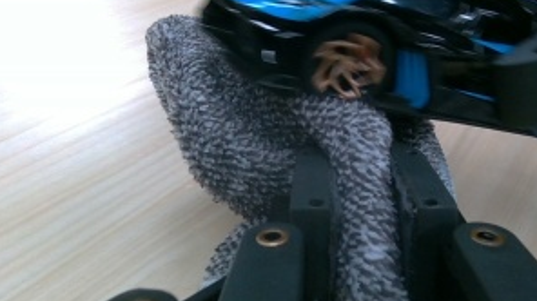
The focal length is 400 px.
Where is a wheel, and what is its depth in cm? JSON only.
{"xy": [349, 51], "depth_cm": 9.7}
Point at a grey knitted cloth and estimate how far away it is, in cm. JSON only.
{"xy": [244, 127], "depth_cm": 9.9}
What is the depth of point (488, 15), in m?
0.111
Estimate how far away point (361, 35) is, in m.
0.094
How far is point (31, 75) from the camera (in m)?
0.225
